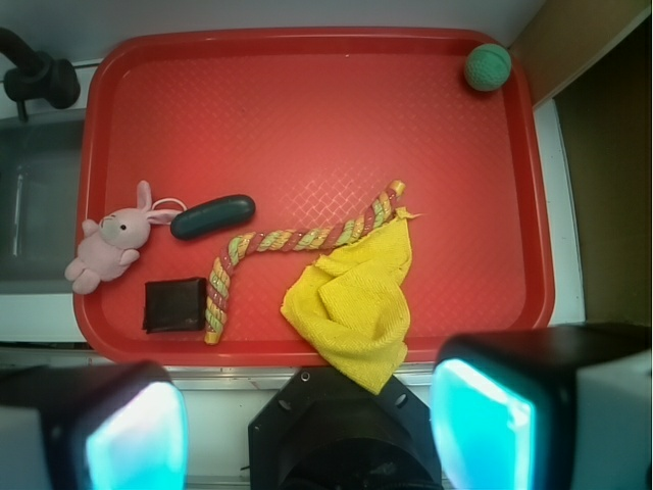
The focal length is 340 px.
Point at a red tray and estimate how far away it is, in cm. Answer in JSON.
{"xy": [306, 93], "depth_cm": 29.8}
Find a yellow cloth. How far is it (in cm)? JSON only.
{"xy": [352, 306], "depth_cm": 25.9}
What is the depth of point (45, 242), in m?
0.298
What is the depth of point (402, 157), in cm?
29.2
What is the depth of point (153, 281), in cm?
28.5
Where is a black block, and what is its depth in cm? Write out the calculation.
Location: (174, 304)
Endpoints: (145, 306), (205, 304)
Size in the image = √((205 - 145)² + (306 - 304)²) = 60 px
Actual size ≈ 4.8 cm
Distance from the camera = focal length · actual size / size in the image = 340 · 4.8 / 60 = 27.2 cm
